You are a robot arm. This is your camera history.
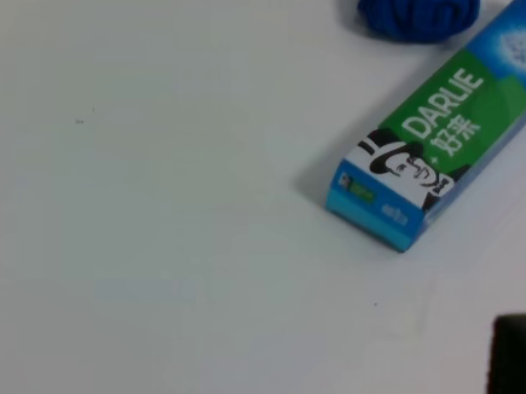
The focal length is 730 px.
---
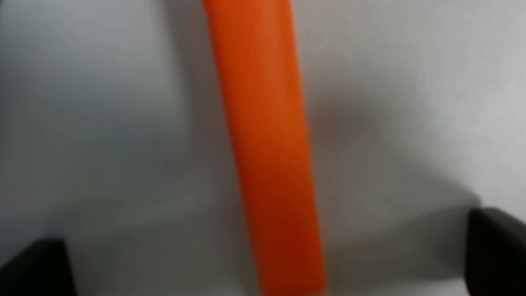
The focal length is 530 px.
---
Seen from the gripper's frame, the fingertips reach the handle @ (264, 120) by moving 0.00 meters left, 0.04 meters up and 0.01 meters back.
